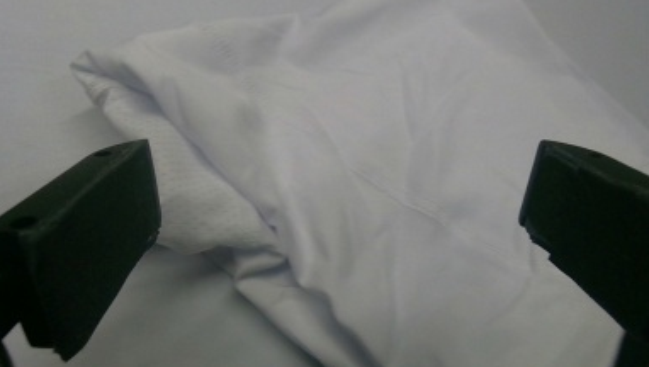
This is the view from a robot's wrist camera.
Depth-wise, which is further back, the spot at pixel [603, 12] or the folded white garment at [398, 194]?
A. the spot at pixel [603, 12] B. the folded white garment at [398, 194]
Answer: A
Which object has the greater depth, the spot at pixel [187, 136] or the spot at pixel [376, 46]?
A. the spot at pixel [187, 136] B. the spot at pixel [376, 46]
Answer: B
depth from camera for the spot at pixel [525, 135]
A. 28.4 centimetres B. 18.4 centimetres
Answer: B
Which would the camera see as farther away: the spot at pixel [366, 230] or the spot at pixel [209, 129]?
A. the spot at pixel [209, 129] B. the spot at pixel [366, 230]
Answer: B
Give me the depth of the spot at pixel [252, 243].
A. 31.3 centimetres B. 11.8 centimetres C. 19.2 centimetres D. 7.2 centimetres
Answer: B
